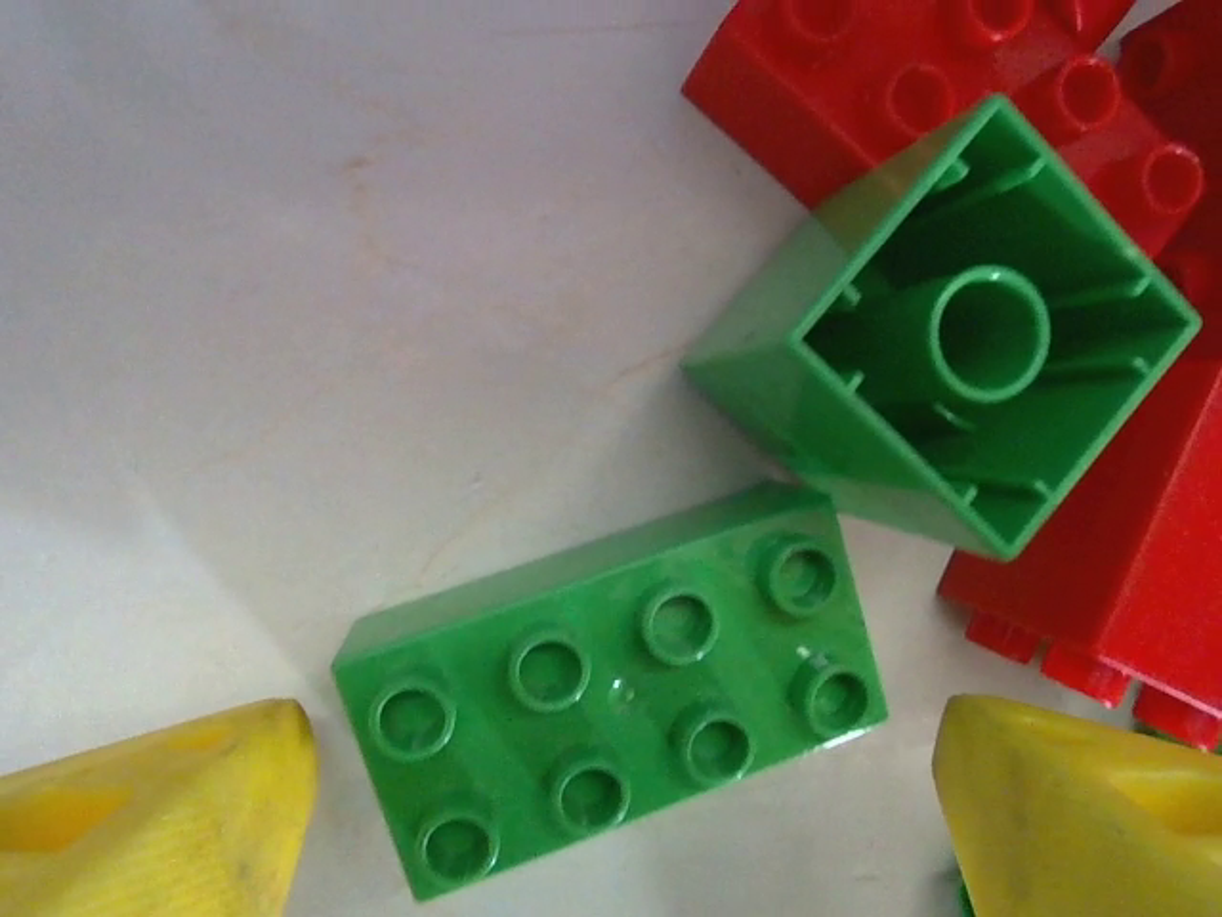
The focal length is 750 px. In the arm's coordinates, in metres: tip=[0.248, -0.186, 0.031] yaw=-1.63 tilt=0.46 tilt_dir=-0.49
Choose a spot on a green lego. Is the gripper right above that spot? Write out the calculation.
Green lego: pixel (537, 705)
Where the gripper would land: (624, 737)
Offset right in the image ≈ -0.010 m
Offset up in the image ≈ 0.007 m
Image right, in the arm's axes = (cos(yaw), sin(yaw)) = (cos(-1.63), sin(-1.63)) = (-0.059, -0.998)
Image up, in the arm's axes = (-sin(yaw), cos(yaw)) = (0.998, -0.059)
Move = offset right · image right + offset up · image up = -0.010 · (-0.059, -0.998) + 0.007 · (0.998, -0.059) = (0.008, 0.010) m
Goal = tip + move = (0.248, -0.186) + (0.008, 0.010) = (0.256, -0.176) m
Distance to move = √(0.008² + 0.010²) = 0.013 m
Lined up (within 0.02 m)? 0.013 < 0.02, so yes
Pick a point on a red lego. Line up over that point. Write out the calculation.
Red lego: pixel (1117, 581)
Where the gripper would land: (624, 737)
Offset right in the image ≈ 0.058 m
Offset up in the image ≈ 0.019 m
Image right, in the arm's axes = (cos(yaw), sin(yaw)) = (cos(-1.63), sin(-1.63)) = (-0.059, -0.998)
Image up, in the arm's axes = (-sin(yaw), cos(yaw)) = (0.998, -0.059)
Move = offset right · image right + offset up · image up = 0.058 · (-0.059, -0.998) + 0.019 · (0.998, -0.059) = (0.016, -0.059) m
Goal = tip + move = (0.248, -0.186) + (0.016, -0.059) = (0.264, -0.245) m
Distance to move = √(0.016² + (-0.059)²) = 0.061 m
Lined up before moving (within 0.02 m)? 0.061 ≥ 0.02, so no
